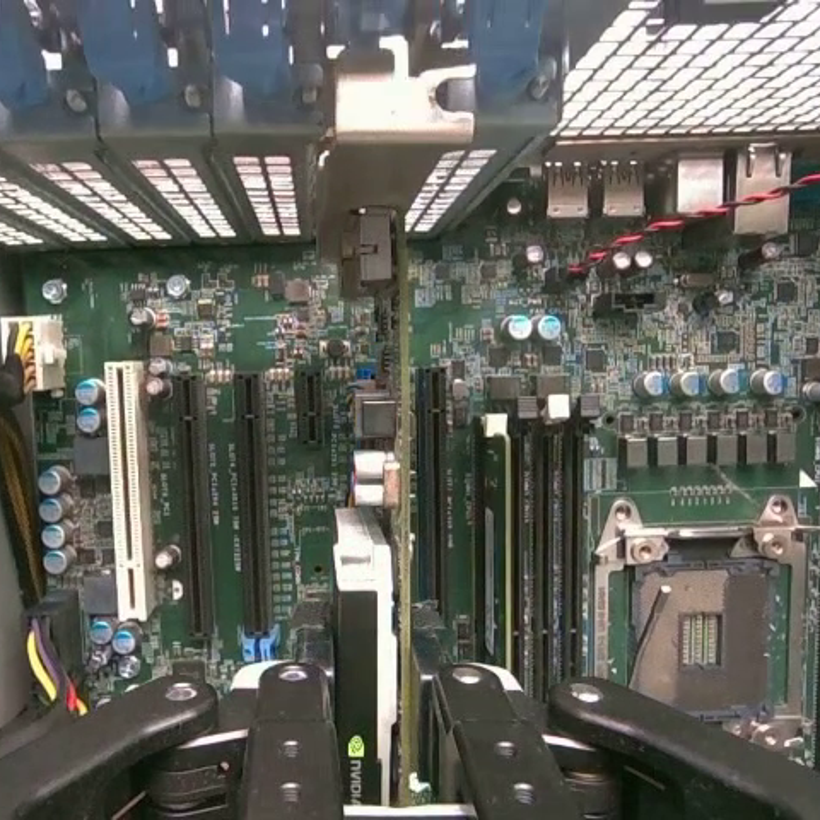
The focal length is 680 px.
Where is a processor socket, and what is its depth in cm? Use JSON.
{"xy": [696, 632], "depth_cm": 23.7}
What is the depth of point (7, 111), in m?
0.116
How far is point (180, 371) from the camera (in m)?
0.228
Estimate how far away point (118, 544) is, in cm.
22.1
